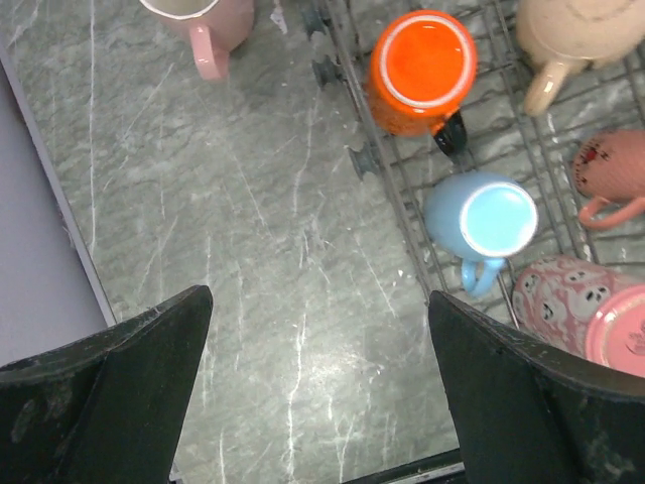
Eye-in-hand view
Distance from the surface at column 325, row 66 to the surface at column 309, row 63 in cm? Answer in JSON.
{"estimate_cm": 4.2}
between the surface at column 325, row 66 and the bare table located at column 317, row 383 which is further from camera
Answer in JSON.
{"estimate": "bare table located at column 317, row 383"}
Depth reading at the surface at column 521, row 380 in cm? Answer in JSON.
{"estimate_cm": 8.4}
